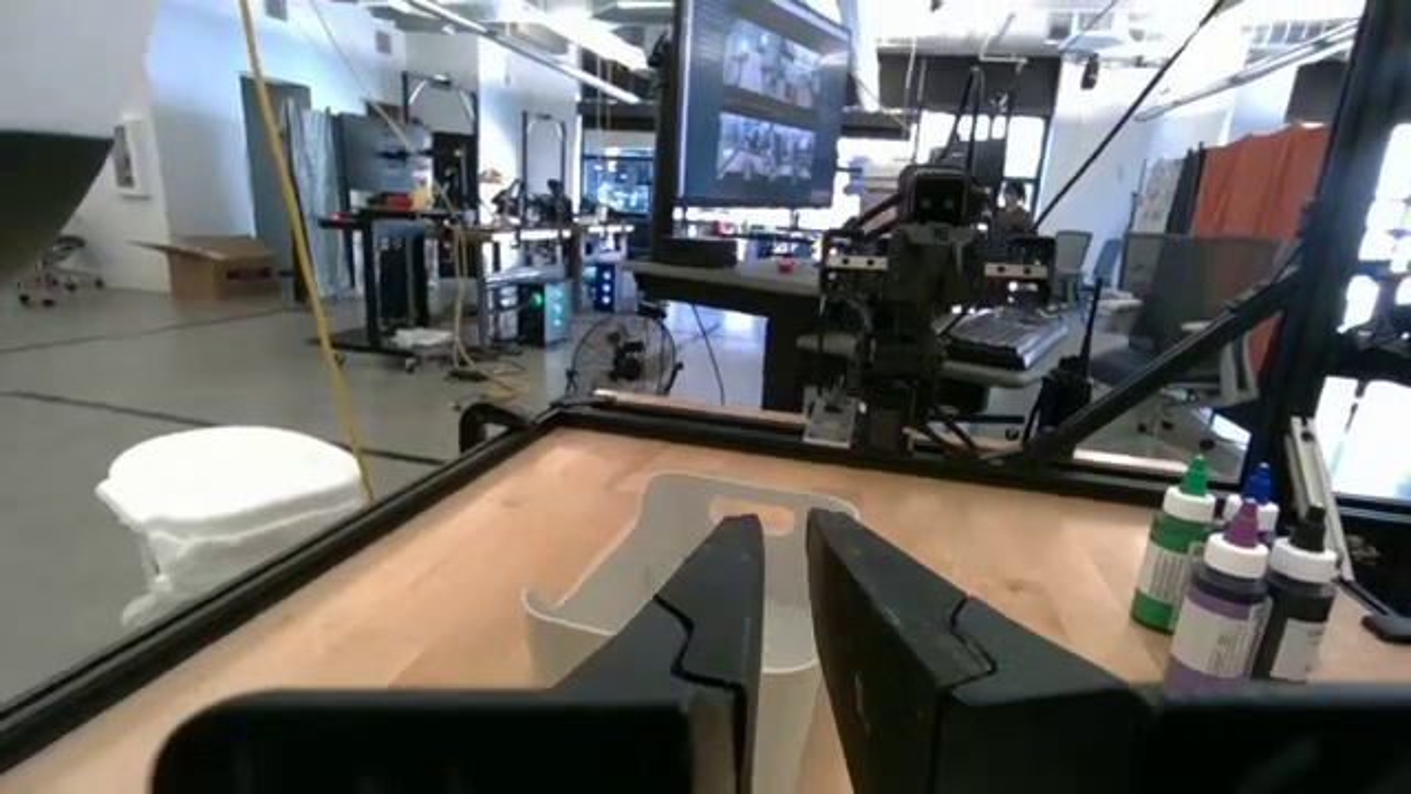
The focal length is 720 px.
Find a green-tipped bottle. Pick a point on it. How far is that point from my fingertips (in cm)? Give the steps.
Where the fingertips would meet: at (777, 531), depth ~ 11.0 cm
Green-tipped bottle: at (1178, 537), depth ~ 46.0 cm
Forward = object depth - fingertip depth = 46.0 - 11.0 = 35.0 cm
Right of the fingertips ~ 29.3 cm
Down from the fingertips ~ 6.6 cm
Straight-line distance = sqrt(forward**2 + right**2 + down**2) = sqrt(35.0**2 + 29.3**2 + 6.6**2) = 46.1 cm
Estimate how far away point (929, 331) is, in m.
0.716
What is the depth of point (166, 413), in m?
3.169
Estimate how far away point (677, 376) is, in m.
3.465
